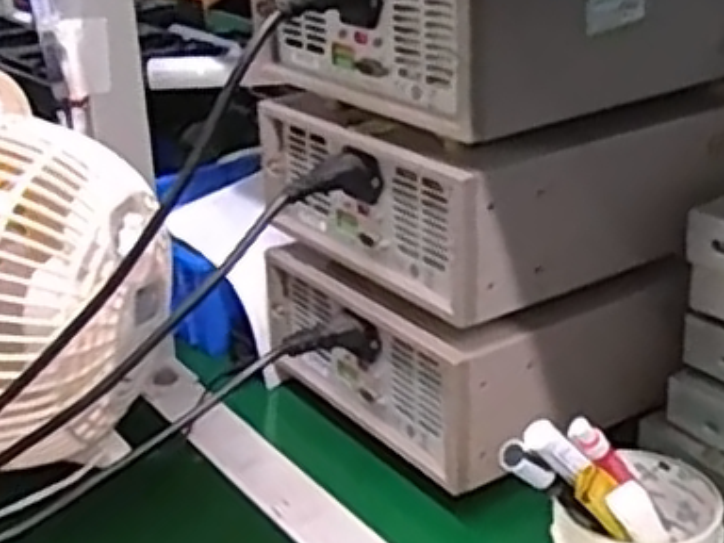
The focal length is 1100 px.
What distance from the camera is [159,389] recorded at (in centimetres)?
81.8

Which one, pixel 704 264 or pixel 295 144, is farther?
pixel 295 144

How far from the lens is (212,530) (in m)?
0.644

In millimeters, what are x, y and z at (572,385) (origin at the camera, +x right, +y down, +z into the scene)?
(128, 69, 672)

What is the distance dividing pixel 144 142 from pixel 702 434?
41.7cm

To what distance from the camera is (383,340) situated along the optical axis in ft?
2.264

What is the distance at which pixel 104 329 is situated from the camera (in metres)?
0.624

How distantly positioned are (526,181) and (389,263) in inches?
4.06

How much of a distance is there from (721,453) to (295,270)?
298 mm

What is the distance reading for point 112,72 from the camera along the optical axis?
2.426 feet

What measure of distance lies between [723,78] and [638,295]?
5.61 inches

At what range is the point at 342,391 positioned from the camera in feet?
2.446

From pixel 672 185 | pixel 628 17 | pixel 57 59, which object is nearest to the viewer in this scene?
pixel 628 17

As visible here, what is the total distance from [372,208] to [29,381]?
0.721 ft

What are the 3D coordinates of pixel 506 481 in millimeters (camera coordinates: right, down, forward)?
(86, 125, 662)

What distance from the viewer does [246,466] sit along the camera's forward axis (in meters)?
0.707

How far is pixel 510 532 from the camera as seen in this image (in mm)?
640

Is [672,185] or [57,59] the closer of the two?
[672,185]

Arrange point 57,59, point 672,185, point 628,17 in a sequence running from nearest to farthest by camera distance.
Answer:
point 628,17 → point 672,185 → point 57,59

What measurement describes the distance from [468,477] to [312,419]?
0.182m

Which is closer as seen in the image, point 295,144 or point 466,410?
point 466,410

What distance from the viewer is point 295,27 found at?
69.1cm

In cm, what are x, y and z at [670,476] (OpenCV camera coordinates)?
(17.0, 11.3, 61.1)
